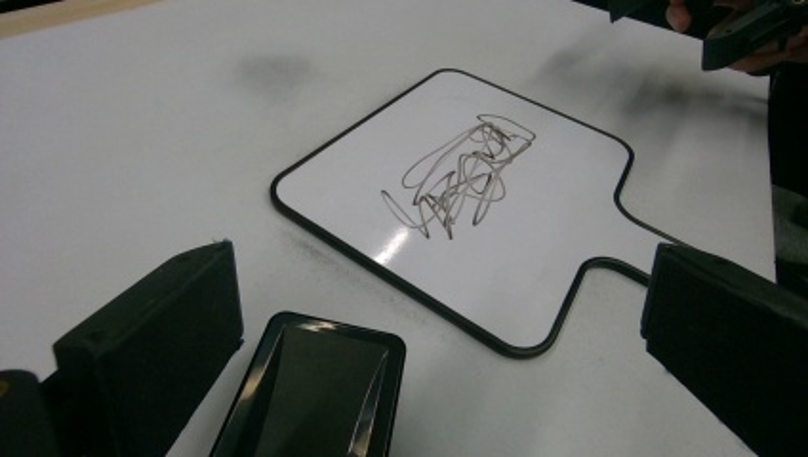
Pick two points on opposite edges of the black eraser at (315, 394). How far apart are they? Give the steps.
True size ≈ 4.8 cm
Edge pixels: (243, 382), (395, 408)
Size in the image = √((395 - 243)² + (408 - 382)²) = 154 px
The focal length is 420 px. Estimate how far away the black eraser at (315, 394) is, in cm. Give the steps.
Distance = focal length · true size / size in the image = 420 · 4.8 / 154 = 13.1 cm
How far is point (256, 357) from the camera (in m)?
0.133
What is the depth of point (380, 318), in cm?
18.0
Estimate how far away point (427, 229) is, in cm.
21.5
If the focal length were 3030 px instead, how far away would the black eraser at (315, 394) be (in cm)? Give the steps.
Distance = focal length · true size / size in the image = 3030 · 4.8 / 154 = 94.4 cm
